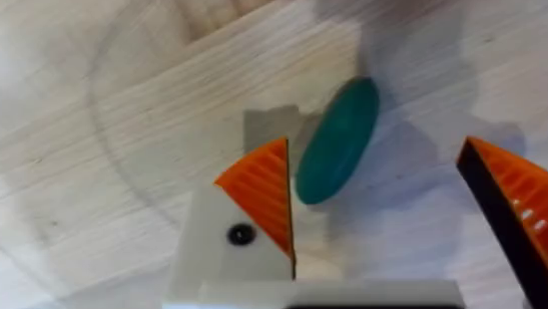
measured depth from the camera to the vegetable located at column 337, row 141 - 21 centimeters
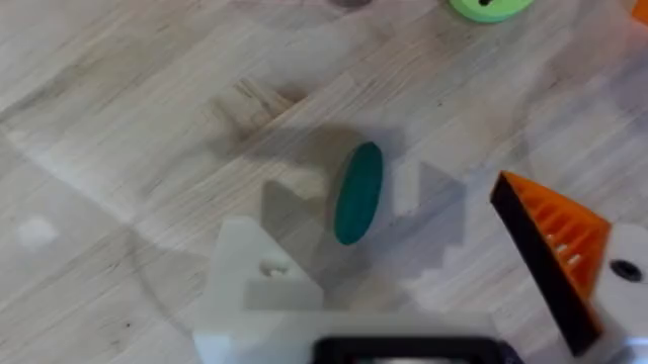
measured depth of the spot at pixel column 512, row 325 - 34 centimeters
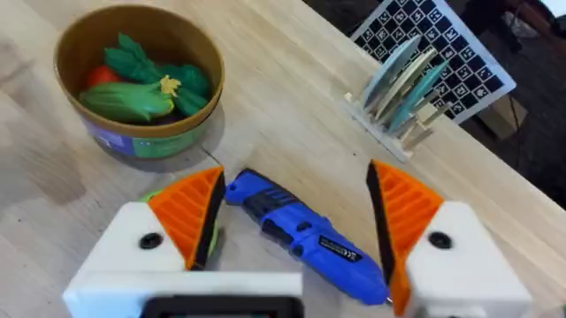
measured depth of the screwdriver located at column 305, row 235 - 33 centimeters
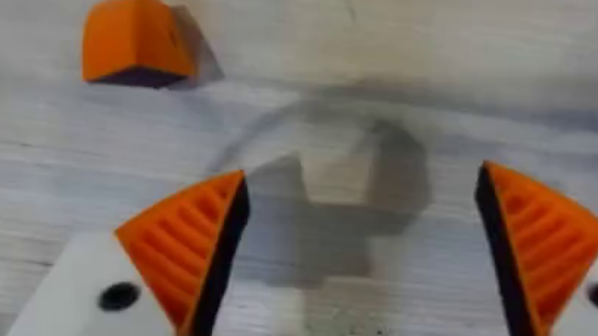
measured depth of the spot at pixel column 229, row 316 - 30 centimeters
